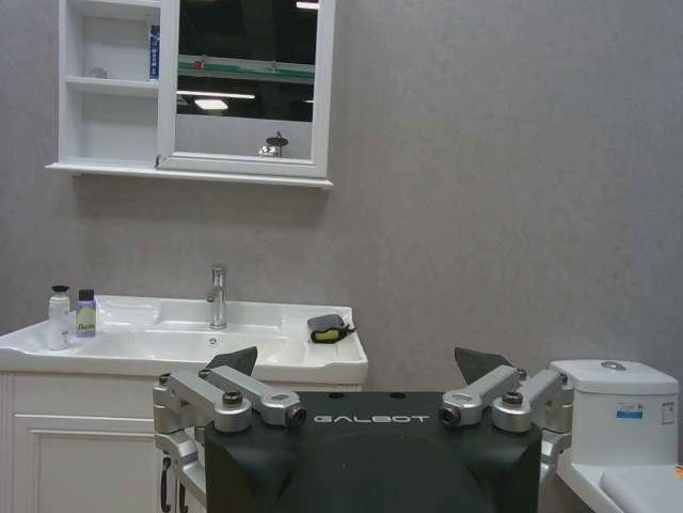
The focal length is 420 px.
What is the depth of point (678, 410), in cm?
125.1
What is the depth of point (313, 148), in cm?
116.5
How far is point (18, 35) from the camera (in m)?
1.203
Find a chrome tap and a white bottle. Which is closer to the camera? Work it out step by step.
Chrome tap: at (217, 294), depth ~ 120.7 cm
White bottle: at (60, 305), depth ~ 93.3 cm
Compare the depths: 93.3 < 120.7
Closer to the camera: white bottle
